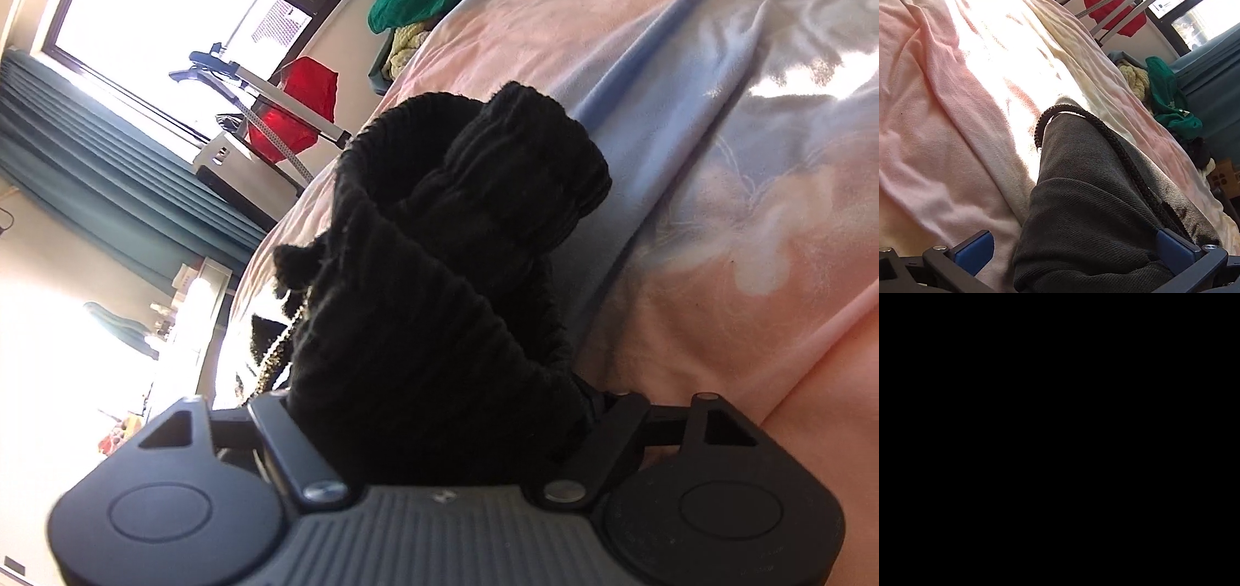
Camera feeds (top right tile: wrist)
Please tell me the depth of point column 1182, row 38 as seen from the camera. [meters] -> It's about 1.561 meters away.
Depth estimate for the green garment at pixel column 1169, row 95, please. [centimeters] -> Looks like 147.5 centimeters.
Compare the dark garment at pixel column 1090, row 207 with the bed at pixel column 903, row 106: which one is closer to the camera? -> It looks like the dark garment is nearer.
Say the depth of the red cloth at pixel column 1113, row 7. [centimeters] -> Estimated at 113.3 centimeters.
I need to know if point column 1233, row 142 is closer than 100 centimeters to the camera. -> No
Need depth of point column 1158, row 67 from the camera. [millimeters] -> Point column 1158, row 67 sits about 1428 millimeters away.
